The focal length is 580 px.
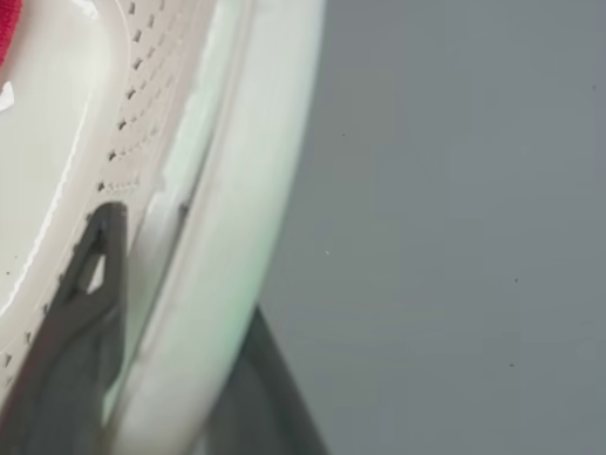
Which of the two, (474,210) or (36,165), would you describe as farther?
(474,210)

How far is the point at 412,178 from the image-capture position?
0.466m

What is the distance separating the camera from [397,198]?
1.516ft

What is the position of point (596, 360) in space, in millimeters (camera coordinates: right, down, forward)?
(208, 96, 500)

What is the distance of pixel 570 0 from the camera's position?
520 mm

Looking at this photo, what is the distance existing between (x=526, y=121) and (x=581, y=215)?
0.268 feet

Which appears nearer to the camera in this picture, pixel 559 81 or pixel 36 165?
pixel 36 165

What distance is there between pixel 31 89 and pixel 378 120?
290mm

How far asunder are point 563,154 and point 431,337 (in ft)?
0.581

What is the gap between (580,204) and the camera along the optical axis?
50.7 centimetres

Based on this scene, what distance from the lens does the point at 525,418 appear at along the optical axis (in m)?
0.480

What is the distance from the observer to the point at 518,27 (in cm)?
50.5

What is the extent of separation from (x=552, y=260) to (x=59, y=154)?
1.276ft

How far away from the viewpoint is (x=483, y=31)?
0.495 metres

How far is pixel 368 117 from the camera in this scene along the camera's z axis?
0.460 meters

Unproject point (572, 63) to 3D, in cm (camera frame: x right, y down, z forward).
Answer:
(20.6, -13.0, 51.6)

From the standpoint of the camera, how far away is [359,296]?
17.63 inches

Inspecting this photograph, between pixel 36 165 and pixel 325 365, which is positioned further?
pixel 325 365

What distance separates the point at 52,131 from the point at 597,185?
0.429 metres

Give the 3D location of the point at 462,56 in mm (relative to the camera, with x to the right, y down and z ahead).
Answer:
(119, -133, 488)

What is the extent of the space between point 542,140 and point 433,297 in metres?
0.151
